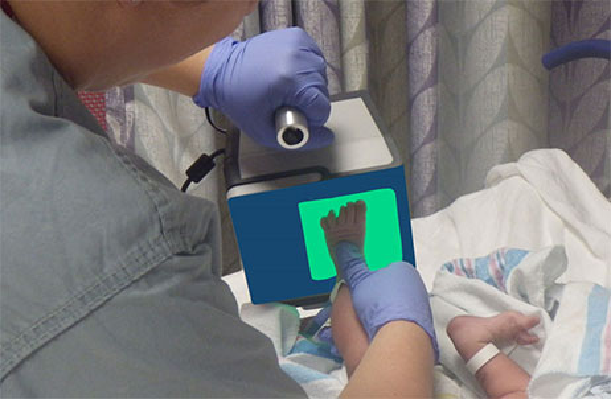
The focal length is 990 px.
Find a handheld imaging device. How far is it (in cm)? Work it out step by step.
Pixel: (308, 197)
Endpoints: (247, 284), (382, 128)
Apparent size = √((382 − 247)² + (284 − 128)²) = 206 px
Real size ≈ 18.3 cm
Distance from the camera = focal length × real size / apparent size = 990 × 18.3 / 206 = 87.9 cm
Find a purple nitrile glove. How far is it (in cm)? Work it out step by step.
Pixel: (269, 83)
Endpoints: (204, 69), (328, 98)
Apparent size = √((328 − 204)² + (98 − 69)²) = 127 px
Real size ≈ 11.4 cm
Distance from the camera = focal length × real size / apparent size = 990 × 11.4 / 127 = 88.9 cm
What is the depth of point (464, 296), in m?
0.880
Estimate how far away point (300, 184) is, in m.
0.856
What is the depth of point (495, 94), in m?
1.155
